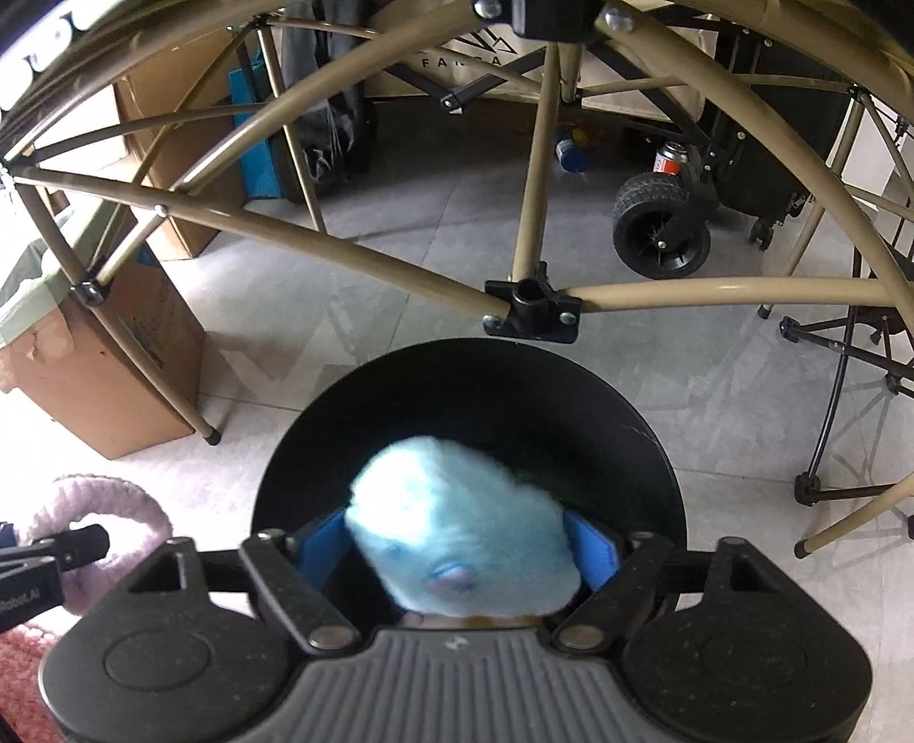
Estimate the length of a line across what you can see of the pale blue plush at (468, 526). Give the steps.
Actual size ≈ 6.3 cm
Edges: (347, 526), (565, 526)
Size in the image = 565 − 347 = 218 px
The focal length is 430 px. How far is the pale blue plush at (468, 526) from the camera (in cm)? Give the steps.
Distance = focal length × actual size ÷ size in the image = 430 × 6.3 ÷ 218 = 12.4 cm
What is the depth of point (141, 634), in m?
0.045
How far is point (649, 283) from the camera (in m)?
0.185
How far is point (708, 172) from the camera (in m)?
0.476
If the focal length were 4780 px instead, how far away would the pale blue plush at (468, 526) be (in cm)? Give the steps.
Distance = focal length × actual size ÷ size in the image = 4780 × 6.3 ÷ 218 = 138.1 cm
